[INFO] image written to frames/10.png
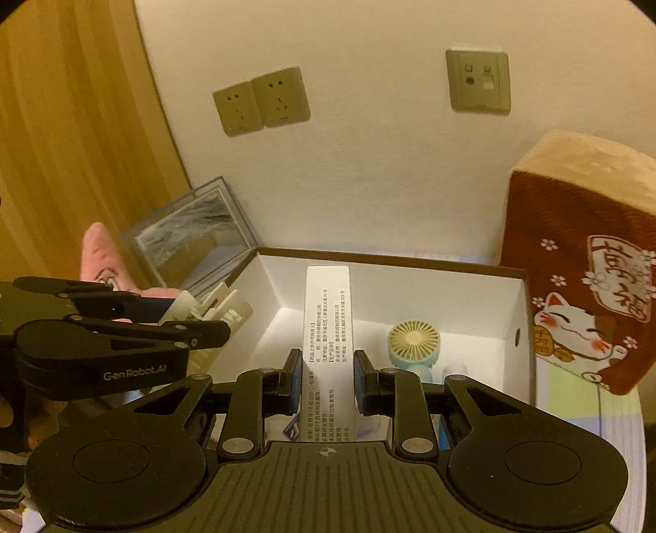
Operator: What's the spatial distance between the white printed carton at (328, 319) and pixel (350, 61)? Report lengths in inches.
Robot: 15.1 inches or so.
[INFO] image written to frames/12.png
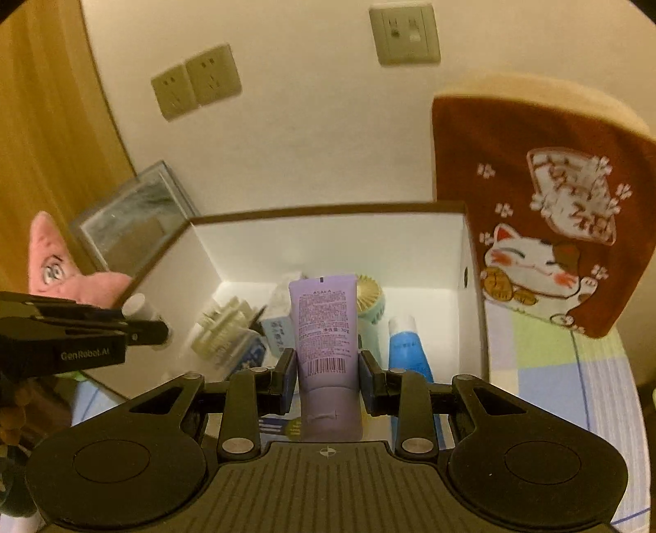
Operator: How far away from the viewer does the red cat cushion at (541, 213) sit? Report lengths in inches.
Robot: The camera is 8.6 inches from the red cat cushion at (541, 213).
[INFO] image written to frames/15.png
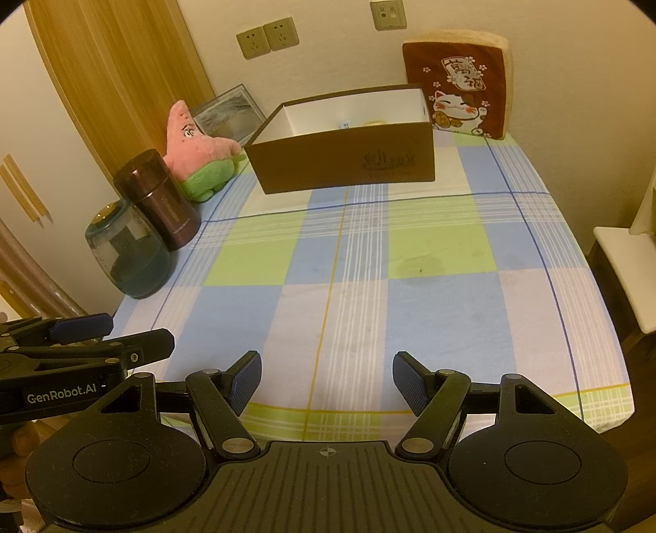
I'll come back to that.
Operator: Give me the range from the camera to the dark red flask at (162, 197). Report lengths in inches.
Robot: That's 19.5 inches.
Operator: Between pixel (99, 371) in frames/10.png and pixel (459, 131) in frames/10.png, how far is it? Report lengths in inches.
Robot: The distance is about 17.9 inches.
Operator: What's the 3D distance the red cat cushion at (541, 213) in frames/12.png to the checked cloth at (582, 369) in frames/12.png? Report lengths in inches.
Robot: Around 6.5 inches.
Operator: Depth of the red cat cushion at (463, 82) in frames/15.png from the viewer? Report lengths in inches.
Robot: Its depth is about 19.8 inches.
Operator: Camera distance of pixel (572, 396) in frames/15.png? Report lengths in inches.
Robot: Estimated at 9.2 inches.
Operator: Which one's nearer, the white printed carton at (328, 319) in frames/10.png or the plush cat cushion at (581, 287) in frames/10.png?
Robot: Going with the white printed carton.
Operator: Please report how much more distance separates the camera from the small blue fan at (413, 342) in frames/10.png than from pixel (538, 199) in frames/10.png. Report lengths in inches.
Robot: by 4.6 inches
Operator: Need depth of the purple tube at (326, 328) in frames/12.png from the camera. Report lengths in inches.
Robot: It's roughly 5.2 inches from the lens.
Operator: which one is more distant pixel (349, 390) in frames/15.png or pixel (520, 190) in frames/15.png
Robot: Pixel (520, 190) in frames/15.png, it's more distant.
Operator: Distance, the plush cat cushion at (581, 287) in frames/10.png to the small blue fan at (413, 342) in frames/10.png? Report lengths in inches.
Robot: Around 7.8 inches.
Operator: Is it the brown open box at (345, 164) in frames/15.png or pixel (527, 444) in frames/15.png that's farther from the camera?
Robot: The brown open box at (345, 164) in frames/15.png, by depth.
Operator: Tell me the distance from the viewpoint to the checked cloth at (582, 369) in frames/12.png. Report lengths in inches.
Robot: 8.8 inches from the camera.
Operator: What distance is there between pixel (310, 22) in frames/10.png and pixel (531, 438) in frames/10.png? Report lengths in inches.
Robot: Best guess: 19.3 inches.
